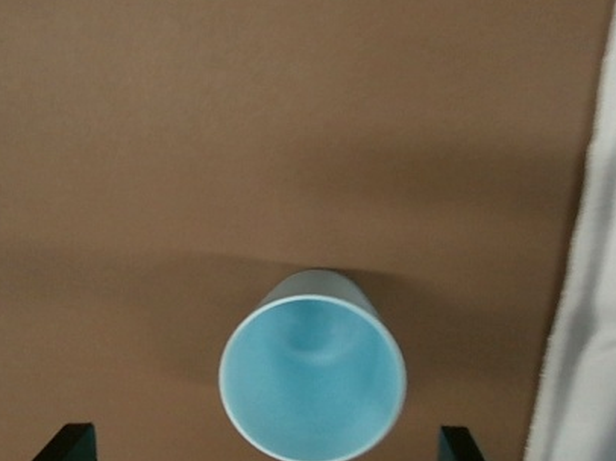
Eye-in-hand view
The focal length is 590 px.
1. Give me the range from the camera to the cup at pixel (313, 381). In centimeters, please. Digits only.
31.4
2. distance camera the spot at pixel (170, 58)
In centimeters, please. Digits only.
30.1
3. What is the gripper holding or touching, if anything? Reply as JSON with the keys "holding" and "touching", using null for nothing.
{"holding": null, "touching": null}
4. What distance is there between the cup at pixel (313, 381) and the spot at pixel (108, 194) in centimeters? Digits only.
14.9
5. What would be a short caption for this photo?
Blue cup on a brown surface
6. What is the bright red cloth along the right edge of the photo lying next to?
The cloth is white, not red; it's beside the brown surface.
7. Which is at less depth: the spot at pixel (333, 446) or the spot at pixel (566, 435)?
spot at pixel (333, 446)
